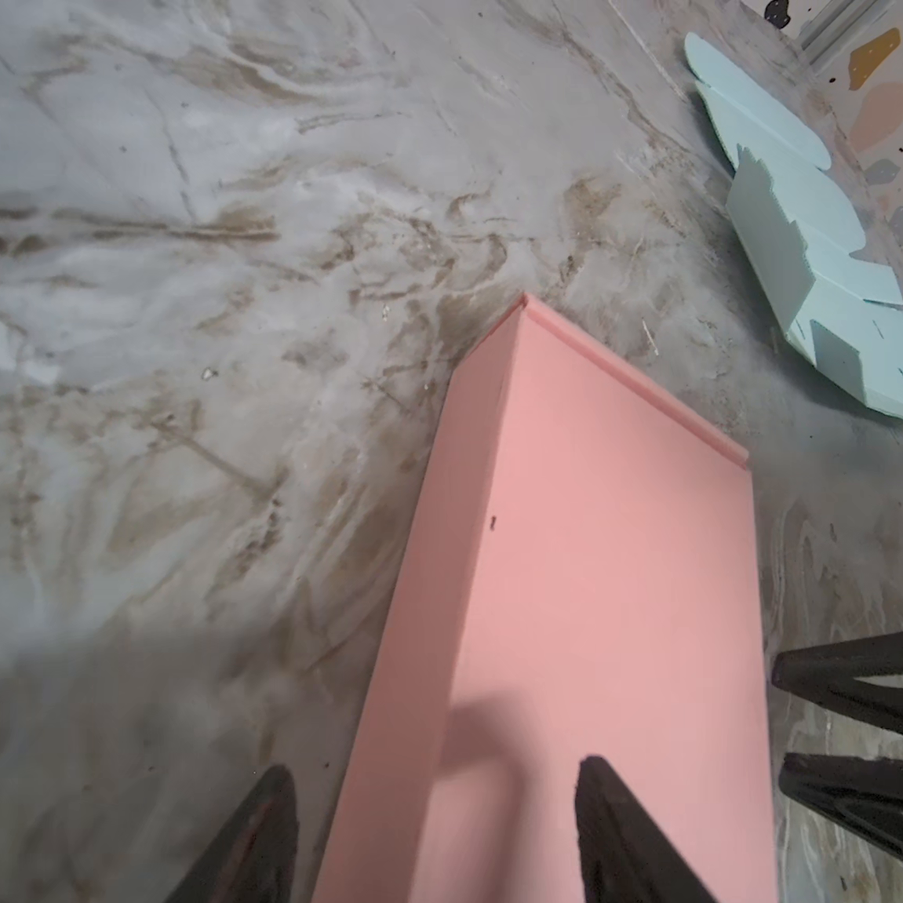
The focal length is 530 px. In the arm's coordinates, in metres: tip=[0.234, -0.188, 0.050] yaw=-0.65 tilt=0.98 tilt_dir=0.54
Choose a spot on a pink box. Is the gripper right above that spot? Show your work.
Pink box: at (573, 639)
Where the gripper would land: (421, 800)
Error right in the picture ≈ 0.038 m
Error up in the picture ≈ 0.030 m
Picture right, in the arm's axes = (cos(yaw), sin(yaw)) = (cos(-0.65), sin(-0.65)) = (0.796, -0.605)
Picture up, in the arm's axes = (-sin(yaw), cos(yaw)) = (0.605, 0.796)
Move = error right * picture right + error up * picture up = 0.038 * (0.796, -0.605) + 0.030 * (0.605, 0.796) = (0.048, 0.001) m
New position = tip + move = (0.234, -0.188) + (0.048, 0.001) = (0.282, -0.187) m
Distance to move = sqrt(0.048^2 + 0.001^2) = 0.048 m
Lined up (within 0.02 m)? 0.048 >= 0.02, so no
